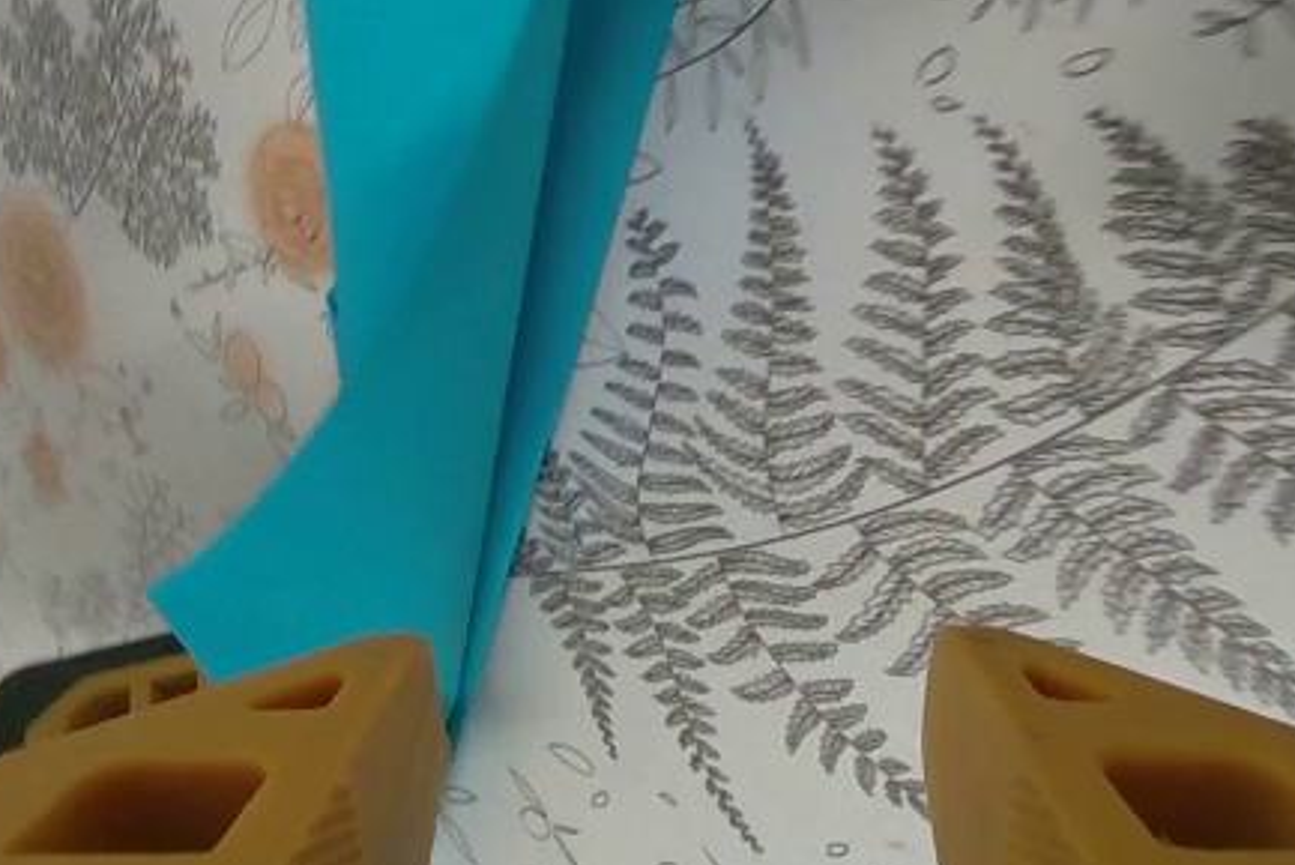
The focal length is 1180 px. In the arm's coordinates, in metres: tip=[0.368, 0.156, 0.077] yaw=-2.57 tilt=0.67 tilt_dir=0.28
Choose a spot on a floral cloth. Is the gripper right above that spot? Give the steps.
Floral cloth: pixel (1123, 270)
Spot straight below the gripper: (993, 431)
Gap right in the image ≈ 0.013 m
Gap up in the image ≈ 0.022 m
Image right, in the arm's axes = (cos(yaw), sin(yaw)) = (cos(-2.57), sin(-2.57)) = (-0.841, -0.541)
Image up, in the arm's axes = (-sin(yaw), cos(yaw)) = (0.541, -0.841)
Move = gap right × image right + gap up × image up = 0.013 × (-0.841, -0.541) + 0.022 × (0.541, -0.841) = (0.001, -0.026) m
New position = tip + move = (0.368, 0.156) + (0.001, -0.026) = (0.369, 0.130) m
Distance to move = √(0.001² + (-0.026)²) = 0.026 m
Lined up (within 0.02 m)? 0.026 ≥ 0.02, so no
